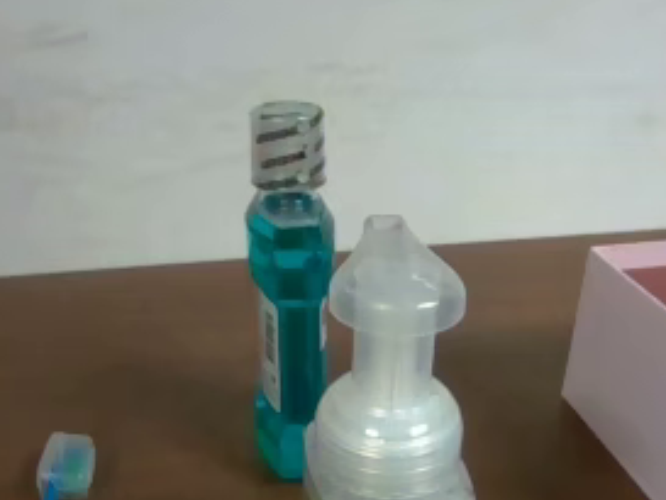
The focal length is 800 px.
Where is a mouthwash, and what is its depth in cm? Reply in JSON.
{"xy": [286, 215], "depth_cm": 33.8}
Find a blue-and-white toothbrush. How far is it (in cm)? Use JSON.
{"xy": [64, 474], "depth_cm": 37.5}
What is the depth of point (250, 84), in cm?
57.6
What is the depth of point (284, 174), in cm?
34.0
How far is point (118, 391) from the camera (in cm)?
46.4
